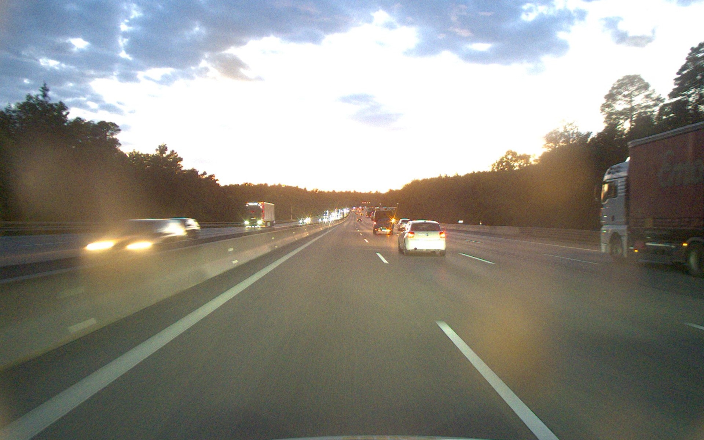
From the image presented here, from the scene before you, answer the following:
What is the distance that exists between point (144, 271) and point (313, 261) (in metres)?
10.5

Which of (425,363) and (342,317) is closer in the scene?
(425,363)

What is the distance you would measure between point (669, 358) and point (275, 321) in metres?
5.13

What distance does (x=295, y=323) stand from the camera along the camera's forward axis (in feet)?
27.9

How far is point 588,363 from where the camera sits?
6347 millimetres

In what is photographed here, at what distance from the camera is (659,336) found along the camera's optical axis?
25.7ft

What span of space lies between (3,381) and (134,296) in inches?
164

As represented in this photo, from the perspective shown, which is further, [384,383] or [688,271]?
[688,271]

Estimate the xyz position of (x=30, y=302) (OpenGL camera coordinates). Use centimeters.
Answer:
(-359, -90, -649)

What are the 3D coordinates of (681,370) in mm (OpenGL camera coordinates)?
(3299, -1499, -6029)

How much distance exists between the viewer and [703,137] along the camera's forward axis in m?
16.0

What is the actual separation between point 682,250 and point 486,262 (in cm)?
600

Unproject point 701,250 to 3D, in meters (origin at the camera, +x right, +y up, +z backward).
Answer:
(9.46, -0.89, -16.28)

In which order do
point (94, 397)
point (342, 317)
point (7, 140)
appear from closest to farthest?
point (94, 397), point (342, 317), point (7, 140)

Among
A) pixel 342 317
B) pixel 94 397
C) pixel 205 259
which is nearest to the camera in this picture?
pixel 94 397

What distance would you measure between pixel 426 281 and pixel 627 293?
4484 millimetres

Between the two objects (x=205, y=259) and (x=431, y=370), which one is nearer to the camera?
(x=431, y=370)

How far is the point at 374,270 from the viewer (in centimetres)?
1739

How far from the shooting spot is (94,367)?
5967mm

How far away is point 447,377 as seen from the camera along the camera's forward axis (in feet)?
18.7

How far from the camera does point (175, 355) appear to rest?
21.6ft

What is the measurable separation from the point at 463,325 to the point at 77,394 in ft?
17.4

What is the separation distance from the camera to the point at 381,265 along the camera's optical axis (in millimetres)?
19352
